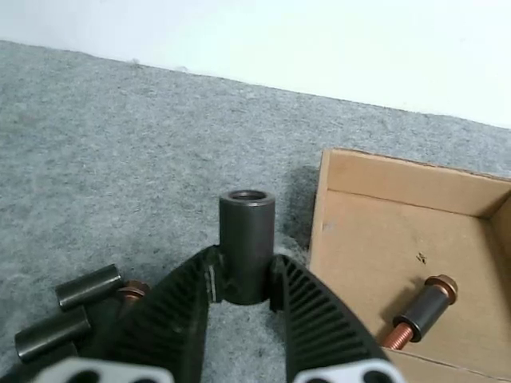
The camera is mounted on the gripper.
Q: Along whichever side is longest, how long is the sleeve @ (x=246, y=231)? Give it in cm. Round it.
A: About 4cm.
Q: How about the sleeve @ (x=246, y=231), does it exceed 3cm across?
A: No.
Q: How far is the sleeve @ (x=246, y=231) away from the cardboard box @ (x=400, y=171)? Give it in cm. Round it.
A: About 21cm.
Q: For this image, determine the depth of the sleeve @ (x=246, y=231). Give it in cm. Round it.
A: About 12cm.
